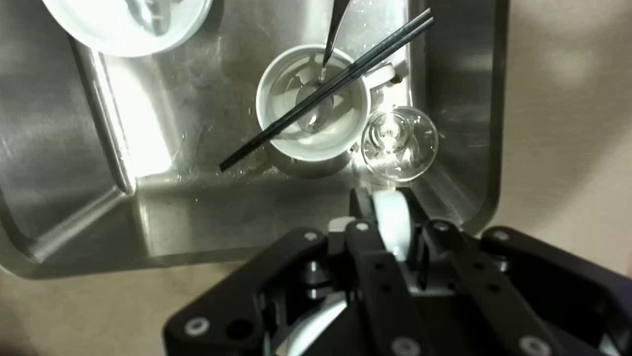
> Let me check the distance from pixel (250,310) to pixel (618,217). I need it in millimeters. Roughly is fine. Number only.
284
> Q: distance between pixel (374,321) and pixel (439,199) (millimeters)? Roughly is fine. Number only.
283
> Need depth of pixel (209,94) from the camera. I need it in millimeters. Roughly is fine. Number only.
432
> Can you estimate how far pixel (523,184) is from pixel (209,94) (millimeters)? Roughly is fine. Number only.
343
